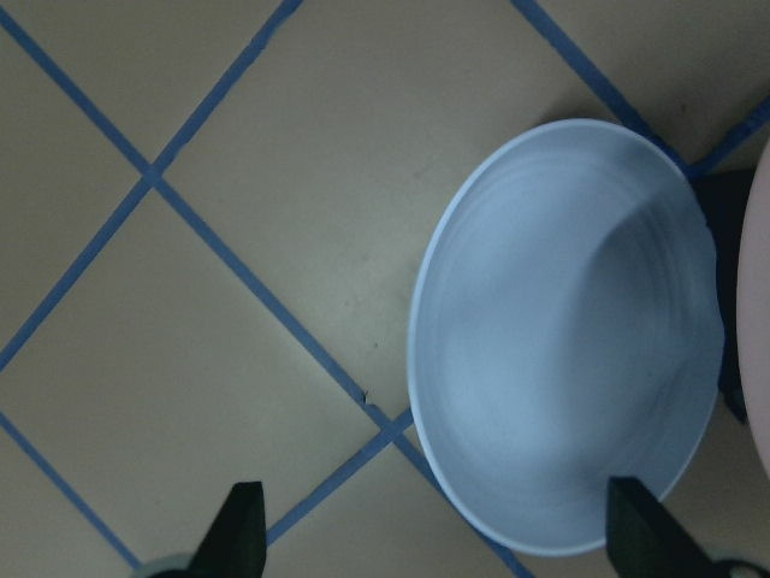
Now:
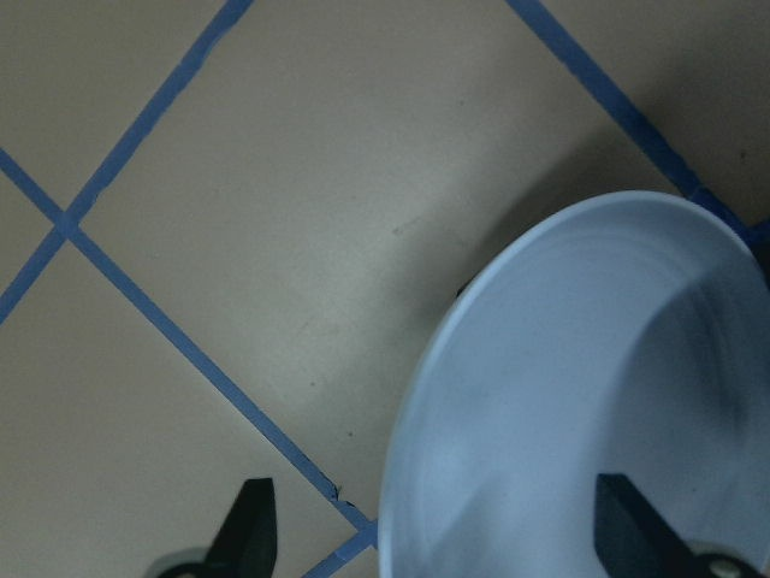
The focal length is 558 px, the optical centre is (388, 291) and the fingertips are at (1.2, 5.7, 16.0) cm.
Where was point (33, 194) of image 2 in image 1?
[126, 151]
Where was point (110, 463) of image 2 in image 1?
[180, 375]
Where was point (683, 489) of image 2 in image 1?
[641, 373]
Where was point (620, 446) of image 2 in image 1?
[585, 336]
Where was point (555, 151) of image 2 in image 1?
[541, 107]
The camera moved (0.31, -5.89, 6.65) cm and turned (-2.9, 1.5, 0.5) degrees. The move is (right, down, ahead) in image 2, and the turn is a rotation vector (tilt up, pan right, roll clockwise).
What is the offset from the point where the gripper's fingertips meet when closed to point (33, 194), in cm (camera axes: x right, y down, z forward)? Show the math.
In image 1: (126, 151)
Lens distortion: small
Corrected for the turn = (126, 151) rotated by (2.9, -1.5, -0.5) degrees = (103, 121)
Parallax in y = 121 − 194 = -73 px
Pixels from centre = 121 − 291 = -170 px
Depth = (focal length × move down − pixels from centre × move ahead) ÷ parallax = (558 × (-5.89) − (-170) × 6.65) ÷ (-73) = (-3286.62 − (-1130.5)) ÷ (-73) = -2156.12 ÷ (-73) = 29.5 cm
Right of the camera = (x − centre x) × depth ÷ focal length = (33 − 388) × 29.5 ÷ 558 = -18.8 cm
Down from the camera = (y − centre y) × depth ÷ focal length = (194 − 291) × 29.5 ÷ 558 = -5.1 cm
From the fingertips = (right, down, depth) − fingertips = (-18.8, -5.1, 29.5) − (1.2, 5.7, 16.0) = (-20.0, -10.8, 13.5) cm
Would the fingertips close on that exact spot? no
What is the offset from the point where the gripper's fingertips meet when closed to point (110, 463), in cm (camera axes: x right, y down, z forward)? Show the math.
In image 1: (180, 375)
Lens distortion: small
Corrected for the turn = (180, 375) rotated by (2.9, -1.5, -0.5) degrees = (165, 349)
Parallax in y = 349 − 463 = -114 px
Pixels from centre = 349 − 291 = 58 px
Depth = (focal length × move down − pixels from centre × move ahead) ÷ parallax = (558 × (-5.89) − 58 × 6.65) ÷ (-114) = (-3286.62 − 385.7) ÷ (-114) = -3672.32 ÷ (-114) = 32.2 cm
Right of the camera = (x − centre x) × depth ÷ focal length = (110 − 388) × 32.2 ÷ 558 = -16.0 cm
Down from the camera = (y − centre y) × depth ÷ focal length = (463 − 291) × 32.2 ÷ 558 = 9.9 cm
From the fingertips = (right, down, depth) − fingertips = (-16.0, 9.9, 32.2) − (1.2, 5.7, 16.0) = (-17.2, 4.2, 16.2) cm
Would the fingertips close on that exact spot? no
